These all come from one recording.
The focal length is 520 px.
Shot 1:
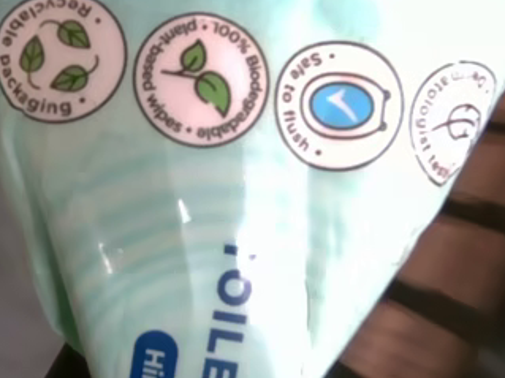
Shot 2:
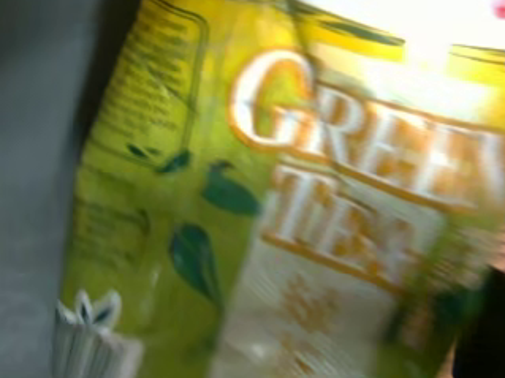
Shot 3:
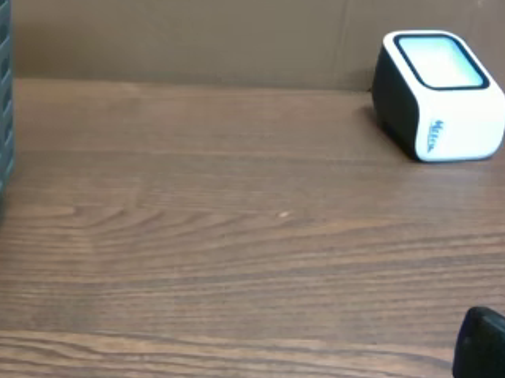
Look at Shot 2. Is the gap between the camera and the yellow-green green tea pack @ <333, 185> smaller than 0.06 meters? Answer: No
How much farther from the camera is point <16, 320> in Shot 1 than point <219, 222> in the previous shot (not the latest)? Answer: 0.230 meters
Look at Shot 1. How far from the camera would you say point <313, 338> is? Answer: 0.073 meters
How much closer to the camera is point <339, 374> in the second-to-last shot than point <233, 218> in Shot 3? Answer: 0.313 meters
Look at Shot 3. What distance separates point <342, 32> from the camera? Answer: 0.599 meters
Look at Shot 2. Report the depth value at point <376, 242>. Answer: 0.085 meters
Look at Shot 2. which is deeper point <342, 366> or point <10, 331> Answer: Point <10, 331>
